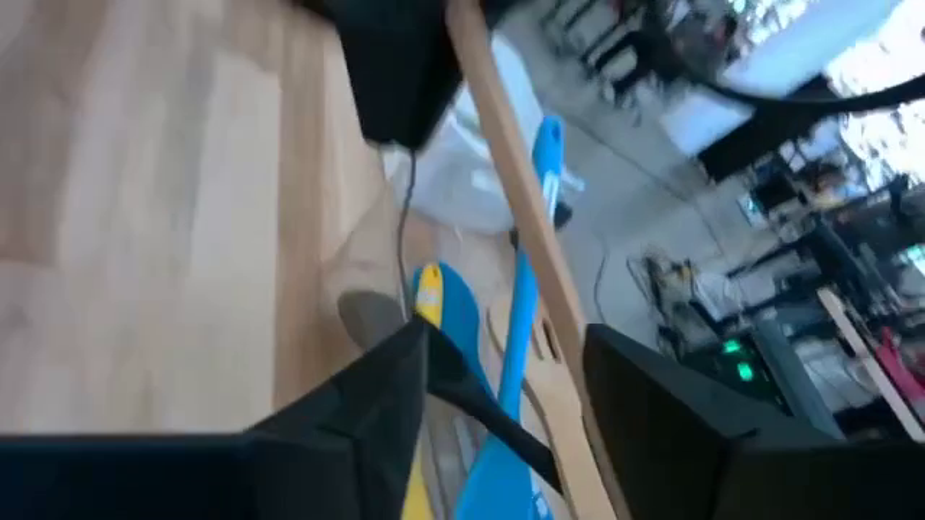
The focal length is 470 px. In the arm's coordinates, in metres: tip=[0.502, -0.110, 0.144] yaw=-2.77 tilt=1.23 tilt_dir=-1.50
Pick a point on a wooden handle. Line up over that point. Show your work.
Wooden handle: at (467, 28)
Going straight down, the gripper lands at: (247, 500)
Offset right in the picture ≈ -0.034 m (measured in the arm's xy plane; from this camera angle, the point appears right of the landing spot)
Offset up in the picture ≈ 0.079 m
Picture right, in the arm's axes = (cos(yaw), sin(yaw)) = (cos(-2.77), sin(-2.77)) = (-0.932, -0.363)
Picture up, in the arm's axes = (-sin(yaw), cos(yaw)) = (0.363, -0.932)
Move = offset right · picture right + offset up · picture up = -0.034 · (-0.932, -0.363) + 0.079 · (0.363, -0.932) = (0.060, -0.061) m
Goal = tip + move = (0.502, -0.110) + (0.060, -0.061) = (0.562, -0.171) m
Length of the move = √(0.060² + (-0.061)²) = 0.086 m
Already lined up (within 0.02 m)? 0.086 ≥ 0.02, so no
